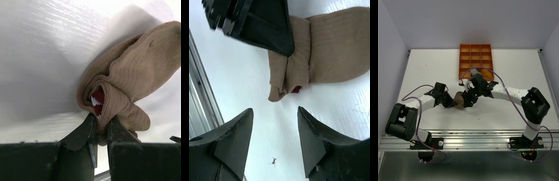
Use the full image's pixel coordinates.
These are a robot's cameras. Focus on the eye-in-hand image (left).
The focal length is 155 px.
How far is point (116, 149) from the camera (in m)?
0.033
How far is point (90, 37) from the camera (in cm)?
10.8
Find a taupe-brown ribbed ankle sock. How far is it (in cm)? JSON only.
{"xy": [148, 67], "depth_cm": 13.5}
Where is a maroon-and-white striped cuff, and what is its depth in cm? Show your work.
Location: (97, 98)
Edge pixels: (97, 90), (97, 118)
Apparent span = 118 - 90 = 28 px
Real span ≈ 2.3 cm
Distance = focal length · real span / apparent span = 155 · 2.3 / 28 = 12.7 cm
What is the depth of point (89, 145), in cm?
7.5
